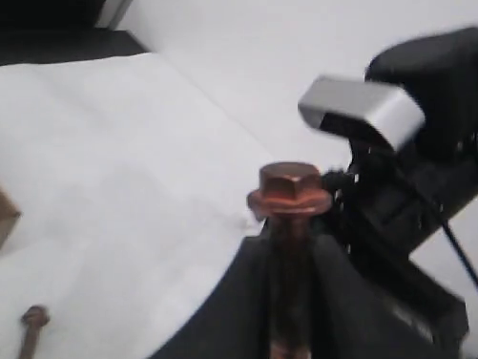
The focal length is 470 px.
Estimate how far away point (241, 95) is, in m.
0.72
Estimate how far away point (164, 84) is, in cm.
76.0
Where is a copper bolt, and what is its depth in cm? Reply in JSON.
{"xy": [289, 196], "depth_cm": 10.3}
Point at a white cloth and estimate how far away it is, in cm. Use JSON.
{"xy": [128, 175], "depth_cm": 54.5}
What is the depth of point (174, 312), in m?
0.44
